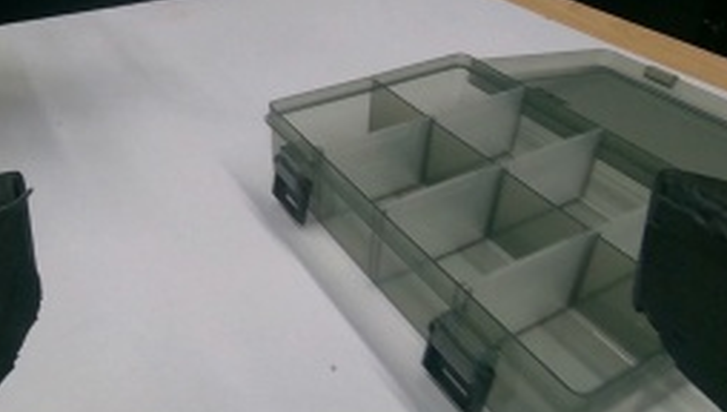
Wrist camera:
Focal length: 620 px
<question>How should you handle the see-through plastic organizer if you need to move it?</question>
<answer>Grip it gently by its sturdy sides and keep it level so the open lid doesn't swing.</answer>
<question>Compare the box located at (476, 195) with the spot at pixel (35, 110): which one is closer to the camera?</question>
<answer>the box located at (476, 195)</answer>
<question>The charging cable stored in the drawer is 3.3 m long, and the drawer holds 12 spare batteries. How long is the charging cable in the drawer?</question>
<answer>The charging cable is 3.3 m long.</answer>
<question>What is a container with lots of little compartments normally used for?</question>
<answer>It is normally used for sorting and storing small items such as screws, beads or fishing tackle.</answer>
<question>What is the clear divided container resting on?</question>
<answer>A white surface</answer>
